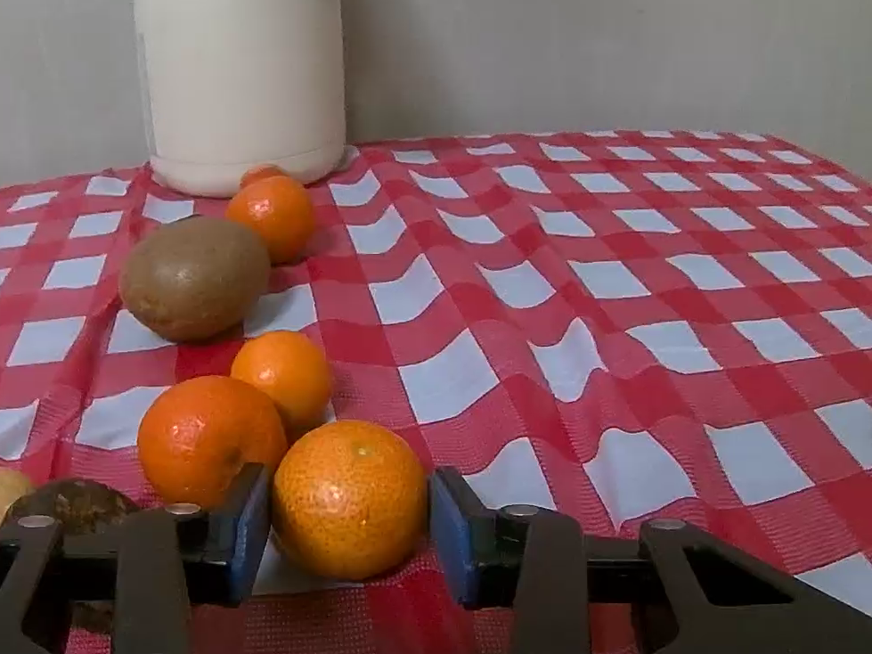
Would rotating the camera to the right push the kiwi at (197, 280) further from the centre of view? Return JSON. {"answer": "yes"}
To put the cream jug at (240, 7) at the image centre by turning the camera, should the camera turn right or left? Return JSON. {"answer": "left"}
